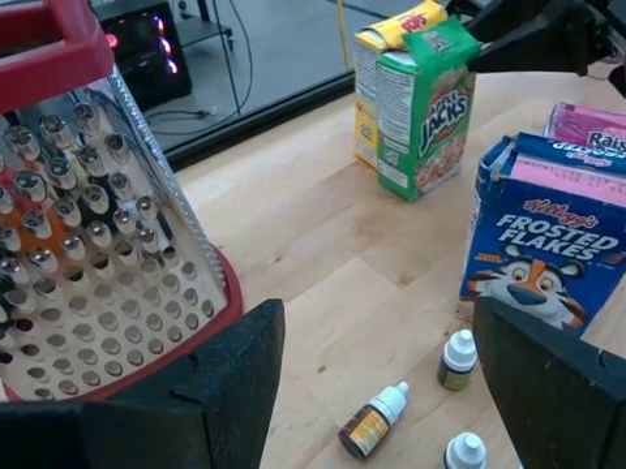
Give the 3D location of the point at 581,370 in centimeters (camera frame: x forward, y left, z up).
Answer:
(6.4, -4.3, -2.2)

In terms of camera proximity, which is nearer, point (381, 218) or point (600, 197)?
point (600, 197)

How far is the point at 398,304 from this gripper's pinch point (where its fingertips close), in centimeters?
19.1

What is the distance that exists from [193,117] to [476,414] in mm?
2407

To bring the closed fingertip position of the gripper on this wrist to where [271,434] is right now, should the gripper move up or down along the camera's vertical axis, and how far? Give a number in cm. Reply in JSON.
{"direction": "down", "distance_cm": 9.3}

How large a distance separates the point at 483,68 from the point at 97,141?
264 millimetres

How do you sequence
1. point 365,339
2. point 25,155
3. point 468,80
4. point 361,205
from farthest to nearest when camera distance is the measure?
1. point 361,205
2. point 468,80
3. point 365,339
4. point 25,155

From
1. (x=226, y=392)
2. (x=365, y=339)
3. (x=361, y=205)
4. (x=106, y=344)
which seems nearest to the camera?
(x=226, y=392)

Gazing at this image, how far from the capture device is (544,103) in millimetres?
470

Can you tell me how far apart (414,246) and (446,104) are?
0.371ft

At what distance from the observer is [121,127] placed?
194 mm

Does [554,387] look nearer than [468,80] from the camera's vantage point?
Yes

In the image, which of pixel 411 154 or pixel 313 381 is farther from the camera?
pixel 411 154

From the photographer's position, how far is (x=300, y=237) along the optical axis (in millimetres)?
348

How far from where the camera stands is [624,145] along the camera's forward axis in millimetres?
204

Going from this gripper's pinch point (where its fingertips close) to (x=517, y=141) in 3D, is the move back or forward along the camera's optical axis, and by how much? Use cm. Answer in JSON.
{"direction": "forward", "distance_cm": 9.3}

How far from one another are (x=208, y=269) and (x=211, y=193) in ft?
0.492

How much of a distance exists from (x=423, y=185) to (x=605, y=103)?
277 millimetres

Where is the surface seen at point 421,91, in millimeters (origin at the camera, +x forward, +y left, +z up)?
(305, -80, 104)

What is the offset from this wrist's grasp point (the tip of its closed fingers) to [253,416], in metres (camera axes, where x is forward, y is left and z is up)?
(-0.027, 0.028, -0.015)

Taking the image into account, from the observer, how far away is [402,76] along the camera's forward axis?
0.312 metres

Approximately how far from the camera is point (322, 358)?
0.268m

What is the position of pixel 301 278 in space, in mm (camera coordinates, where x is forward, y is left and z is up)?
(318, 8, -33)

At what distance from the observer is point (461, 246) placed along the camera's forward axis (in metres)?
0.324

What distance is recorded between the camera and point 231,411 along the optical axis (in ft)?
0.229

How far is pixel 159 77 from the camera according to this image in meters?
2.515

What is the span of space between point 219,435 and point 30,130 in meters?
0.159
